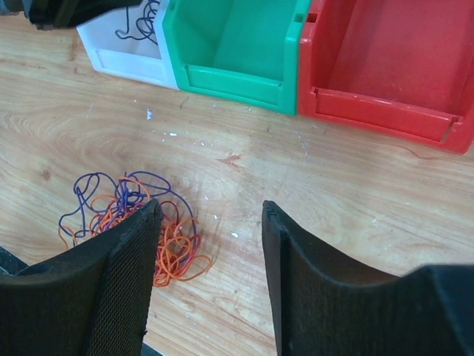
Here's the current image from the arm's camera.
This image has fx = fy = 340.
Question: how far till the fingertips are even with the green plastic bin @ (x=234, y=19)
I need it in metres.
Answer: 0.256 m

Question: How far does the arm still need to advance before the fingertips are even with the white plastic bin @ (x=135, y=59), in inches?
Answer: 8.7 in

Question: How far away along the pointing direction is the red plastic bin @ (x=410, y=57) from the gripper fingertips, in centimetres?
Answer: 16.1 cm

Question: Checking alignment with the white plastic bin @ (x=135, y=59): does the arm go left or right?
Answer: Left

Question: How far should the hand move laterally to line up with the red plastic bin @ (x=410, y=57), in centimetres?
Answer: 15.5 cm right

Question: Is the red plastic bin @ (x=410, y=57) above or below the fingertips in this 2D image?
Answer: Above

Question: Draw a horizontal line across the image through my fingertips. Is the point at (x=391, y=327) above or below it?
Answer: Below

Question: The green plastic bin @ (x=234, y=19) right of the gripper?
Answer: Yep

